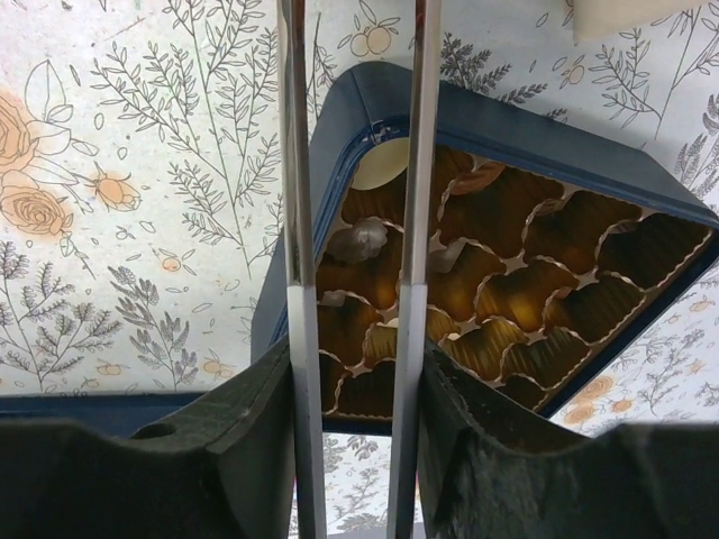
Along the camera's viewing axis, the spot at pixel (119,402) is 12.4 inches out.
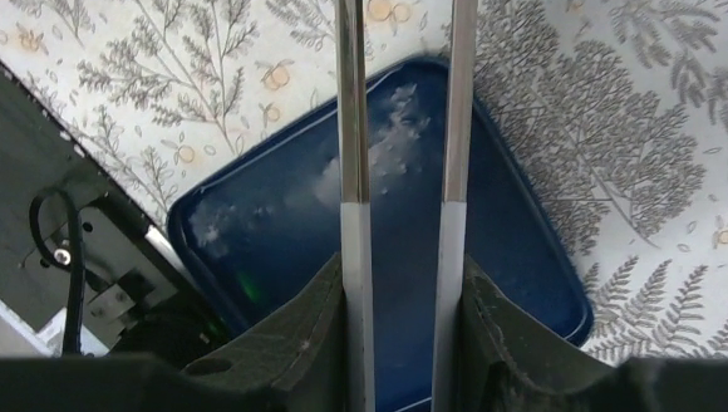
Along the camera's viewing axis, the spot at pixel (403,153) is 11.0 inches out.
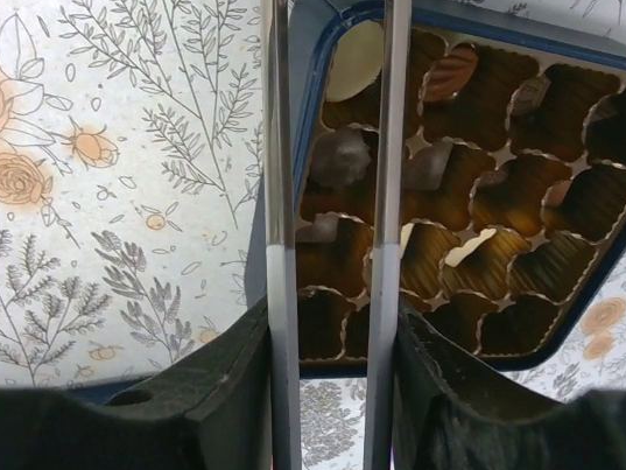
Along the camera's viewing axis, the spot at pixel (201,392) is 2.9 inches out.
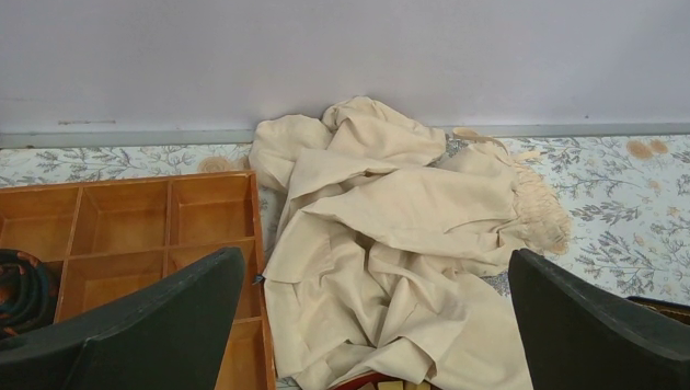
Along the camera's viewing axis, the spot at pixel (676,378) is 2.5 inches out.
